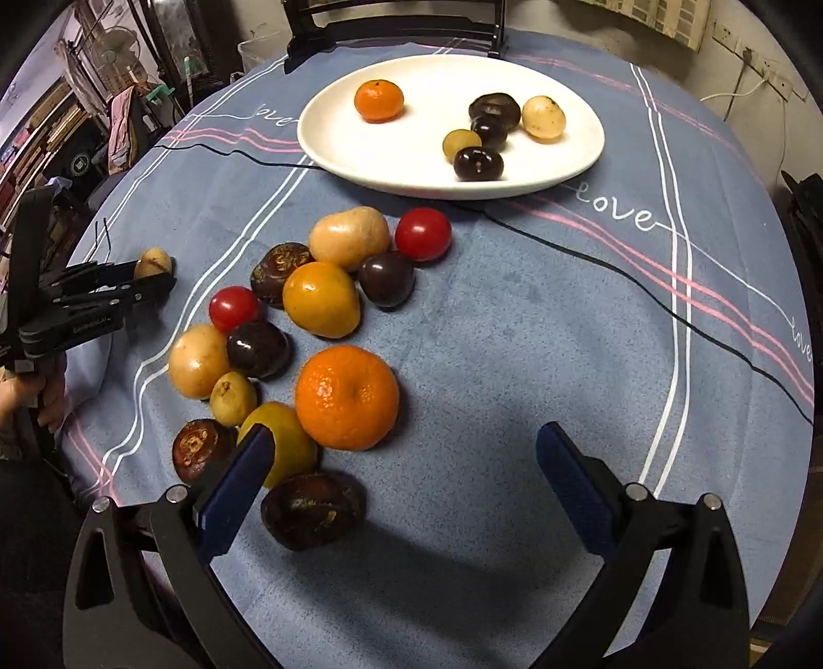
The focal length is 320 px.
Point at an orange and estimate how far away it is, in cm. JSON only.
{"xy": [347, 393], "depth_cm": 12.0}
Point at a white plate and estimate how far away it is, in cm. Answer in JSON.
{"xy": [395, 156], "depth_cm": 21.6}
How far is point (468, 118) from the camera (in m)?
0.23
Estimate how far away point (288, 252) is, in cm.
17.5
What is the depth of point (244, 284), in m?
0.19
